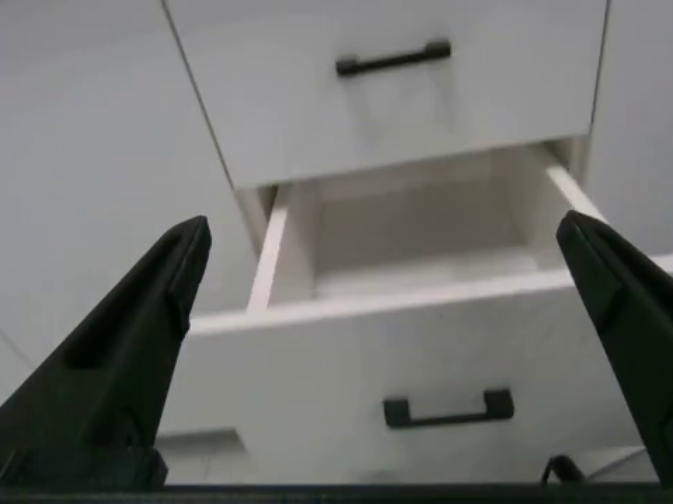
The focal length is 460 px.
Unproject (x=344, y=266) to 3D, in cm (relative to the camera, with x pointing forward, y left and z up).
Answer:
(61.7, -1.0, -2.0)

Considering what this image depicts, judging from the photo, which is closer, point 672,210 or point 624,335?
point 624,335

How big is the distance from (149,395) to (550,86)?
45.1 cm

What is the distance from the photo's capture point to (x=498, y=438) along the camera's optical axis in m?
0.404

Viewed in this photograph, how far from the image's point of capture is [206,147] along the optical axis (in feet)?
1.531

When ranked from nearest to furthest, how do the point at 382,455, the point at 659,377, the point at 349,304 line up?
the point at 659,377 < the point at 349,304 < the point at 382,455

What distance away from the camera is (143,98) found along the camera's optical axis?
0.440 metres

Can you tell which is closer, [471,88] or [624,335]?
[624,335]

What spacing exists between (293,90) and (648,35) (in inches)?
12.69

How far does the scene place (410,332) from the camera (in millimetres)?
329

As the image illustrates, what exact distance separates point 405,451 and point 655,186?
388mm

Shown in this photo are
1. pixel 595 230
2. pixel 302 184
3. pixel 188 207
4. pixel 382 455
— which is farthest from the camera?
pixel 302 184

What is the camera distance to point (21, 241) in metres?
0.532

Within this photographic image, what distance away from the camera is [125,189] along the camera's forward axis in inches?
19.45

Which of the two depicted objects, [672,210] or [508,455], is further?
[672,210]

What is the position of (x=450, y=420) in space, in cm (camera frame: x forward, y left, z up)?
(37.4, -9.4, -13.9)

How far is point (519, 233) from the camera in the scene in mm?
613

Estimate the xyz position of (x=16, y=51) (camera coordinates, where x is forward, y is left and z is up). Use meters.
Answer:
(0.419, 0.282, 0.177)

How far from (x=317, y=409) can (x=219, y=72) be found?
31.1cm

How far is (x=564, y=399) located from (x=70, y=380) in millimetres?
388

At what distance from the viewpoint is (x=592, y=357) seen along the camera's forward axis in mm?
342

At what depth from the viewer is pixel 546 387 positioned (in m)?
0.362

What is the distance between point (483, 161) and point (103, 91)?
1.661 ft
